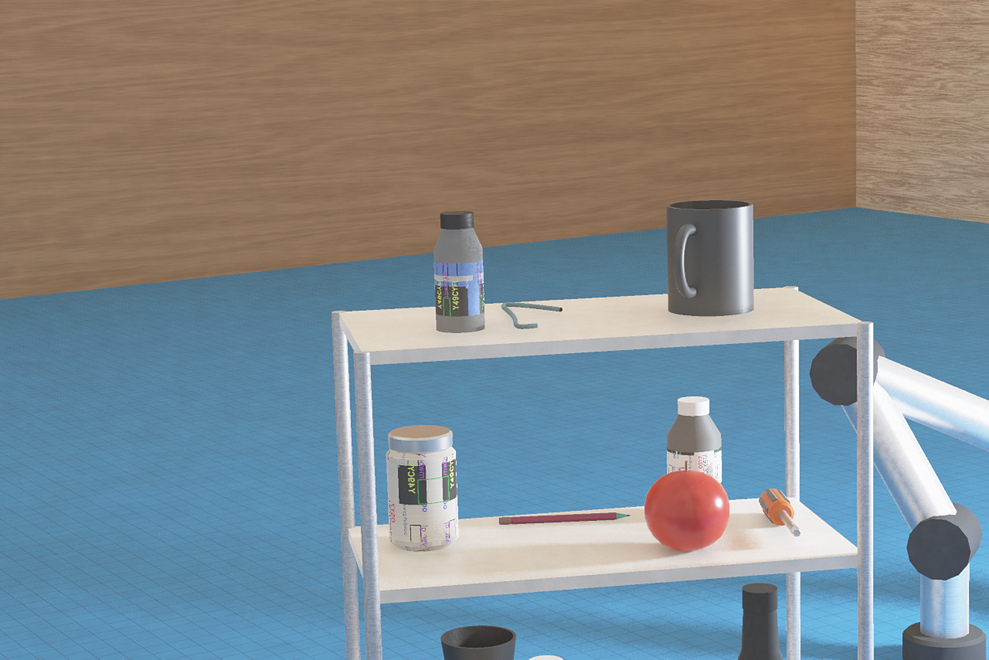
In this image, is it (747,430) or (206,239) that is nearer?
(747,430)

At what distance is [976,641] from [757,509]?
13.72 inches

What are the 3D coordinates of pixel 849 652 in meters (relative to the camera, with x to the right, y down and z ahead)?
(0.391, 0.356, 2.360)

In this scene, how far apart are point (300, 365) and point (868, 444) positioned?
2.39 m

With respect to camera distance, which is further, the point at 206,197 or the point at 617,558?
the point at 206,197

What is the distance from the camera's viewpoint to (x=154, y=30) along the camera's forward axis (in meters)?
5.30

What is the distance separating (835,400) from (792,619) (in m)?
0.25

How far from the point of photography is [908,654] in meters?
2.30

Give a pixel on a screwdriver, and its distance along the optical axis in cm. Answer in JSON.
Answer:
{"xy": [779, 509], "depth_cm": 203.0}

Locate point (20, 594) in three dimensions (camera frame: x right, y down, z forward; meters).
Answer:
(-0.594, 0.331, 2.681)

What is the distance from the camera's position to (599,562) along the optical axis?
6.346ft

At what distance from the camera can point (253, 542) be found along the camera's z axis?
2.90 meters

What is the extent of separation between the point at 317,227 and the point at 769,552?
375.1 cm

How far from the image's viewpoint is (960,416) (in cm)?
230.1

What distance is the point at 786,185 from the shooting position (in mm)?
6390

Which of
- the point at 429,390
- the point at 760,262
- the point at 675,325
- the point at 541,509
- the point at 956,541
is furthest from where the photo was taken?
the point at 760,262

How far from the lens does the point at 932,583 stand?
2284mm

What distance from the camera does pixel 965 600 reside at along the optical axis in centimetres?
228.8

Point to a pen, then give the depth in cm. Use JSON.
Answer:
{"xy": [561, 518], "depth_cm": 207.3}
